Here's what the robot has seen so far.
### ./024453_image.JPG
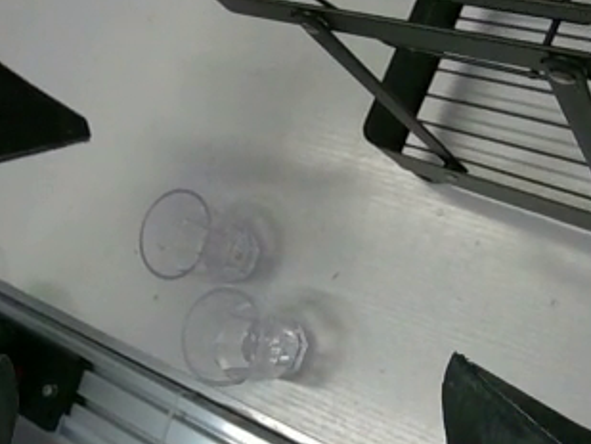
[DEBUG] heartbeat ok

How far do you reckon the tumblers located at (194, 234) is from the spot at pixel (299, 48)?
165 mm
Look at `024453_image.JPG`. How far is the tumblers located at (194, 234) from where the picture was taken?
599 mm
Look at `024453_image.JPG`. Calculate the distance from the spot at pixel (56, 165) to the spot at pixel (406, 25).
514 mm
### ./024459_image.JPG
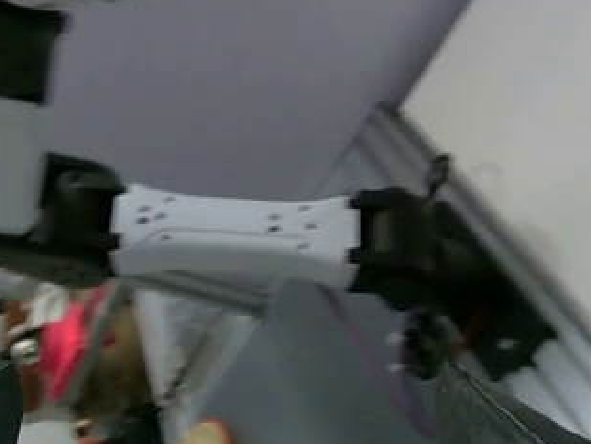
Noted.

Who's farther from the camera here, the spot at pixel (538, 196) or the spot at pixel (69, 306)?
The spot at pixel (69, 306)
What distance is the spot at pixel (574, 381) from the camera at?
580 mm
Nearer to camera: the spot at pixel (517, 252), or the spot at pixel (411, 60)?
The spot at pixel (517, 252)
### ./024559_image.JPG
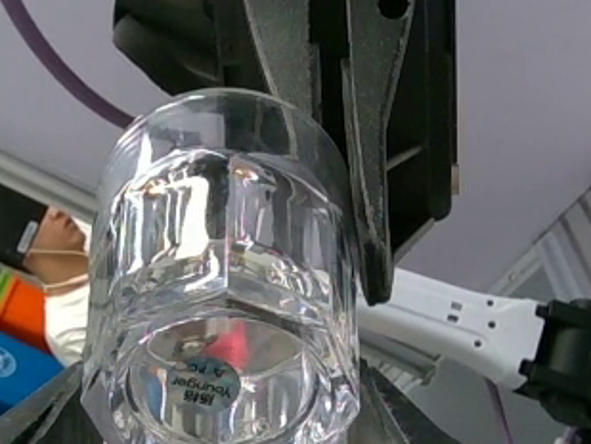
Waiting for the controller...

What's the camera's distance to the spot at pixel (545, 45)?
776 mm
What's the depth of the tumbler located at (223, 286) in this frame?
124 mm
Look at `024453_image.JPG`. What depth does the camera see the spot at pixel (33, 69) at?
747 mm
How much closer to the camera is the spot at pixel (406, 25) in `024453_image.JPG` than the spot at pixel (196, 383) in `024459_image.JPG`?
847 mm
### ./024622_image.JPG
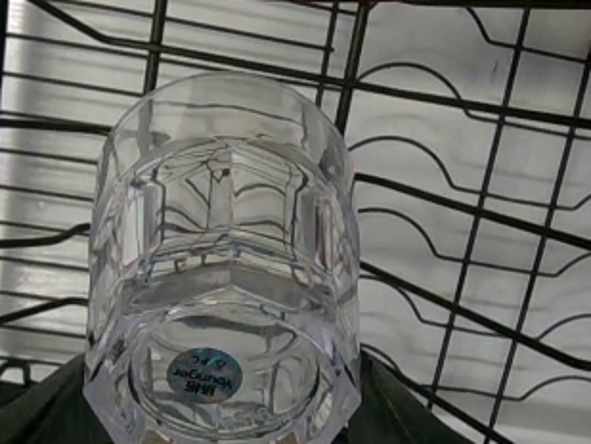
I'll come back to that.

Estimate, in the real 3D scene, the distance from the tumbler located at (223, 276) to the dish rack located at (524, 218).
300 mm
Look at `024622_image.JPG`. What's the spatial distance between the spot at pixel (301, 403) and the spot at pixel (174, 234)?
35 mm
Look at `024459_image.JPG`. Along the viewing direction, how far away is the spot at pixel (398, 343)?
749 mm
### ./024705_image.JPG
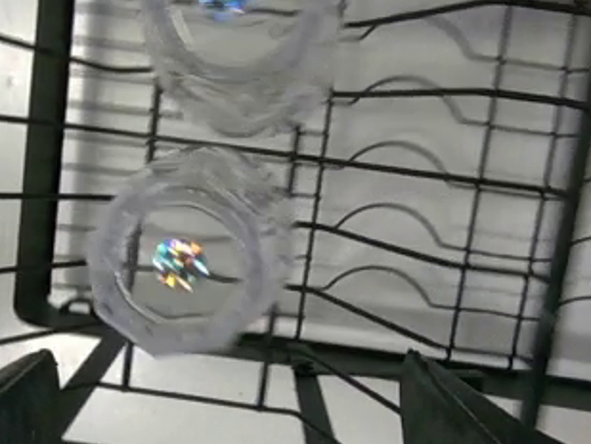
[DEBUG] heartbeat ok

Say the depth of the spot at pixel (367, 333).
449 mm
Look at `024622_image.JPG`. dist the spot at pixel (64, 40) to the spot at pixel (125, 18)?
31 mm
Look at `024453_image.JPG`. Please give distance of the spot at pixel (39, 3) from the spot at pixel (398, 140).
462 mm
